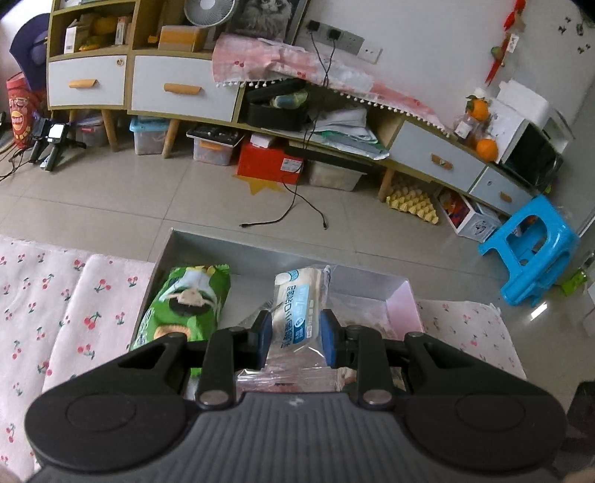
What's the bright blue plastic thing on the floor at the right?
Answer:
It's a plastic stool.
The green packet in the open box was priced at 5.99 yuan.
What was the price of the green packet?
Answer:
5.99 yuan
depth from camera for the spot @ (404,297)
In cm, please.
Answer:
29 cm
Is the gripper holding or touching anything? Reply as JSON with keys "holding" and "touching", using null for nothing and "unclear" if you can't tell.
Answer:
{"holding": null, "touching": "unclear"}
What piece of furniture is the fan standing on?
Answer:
the long wooden cabinet
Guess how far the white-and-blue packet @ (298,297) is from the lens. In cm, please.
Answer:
15 cm
